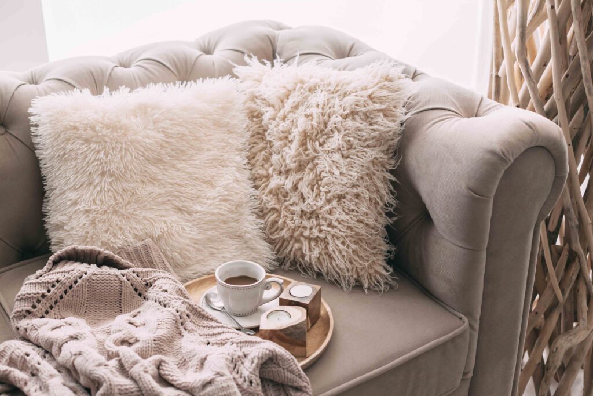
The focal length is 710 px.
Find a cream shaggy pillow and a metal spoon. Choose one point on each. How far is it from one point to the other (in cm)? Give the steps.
Cream shaggy pillow: at (150, 172), depth ≈ 146.0 cm
Metal spoon: at (220, 307), depth ≈ 131.2 cm
Offset across the image ≈ 29.8 cm
Depth offset = 146.0 − 131.2 = 14.8 cm
Total distance = √(offset across the image² + depth offset²) = √(29.8² + 14.8²) = 33.3 cm
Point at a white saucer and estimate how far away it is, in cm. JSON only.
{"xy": [241, 320], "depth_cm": 128.1}
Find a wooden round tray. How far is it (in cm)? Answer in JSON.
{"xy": [313, 334], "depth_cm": 130.6}
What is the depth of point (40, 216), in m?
1.518
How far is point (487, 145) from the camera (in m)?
1.326
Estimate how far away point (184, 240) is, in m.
1.451
